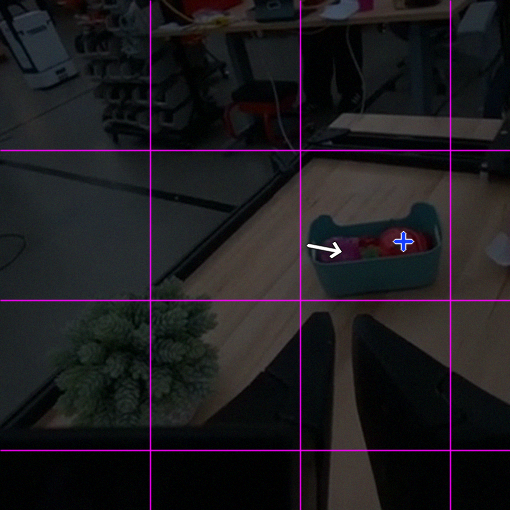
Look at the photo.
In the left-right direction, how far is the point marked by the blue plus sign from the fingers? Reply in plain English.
The side offset from the fingertips to the point marked by the blue plus sign works out to 10.8 cm to the right.
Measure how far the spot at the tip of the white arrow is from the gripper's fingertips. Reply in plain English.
The distance separating the spot at the tip of the white arrow from the fingertips is 43.7 cm.
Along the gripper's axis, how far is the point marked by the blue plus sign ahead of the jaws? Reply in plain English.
Counting only the direction the gripper points, the point marked by the blue plus sign is ahead of the jaw tips by 40.9 cm.
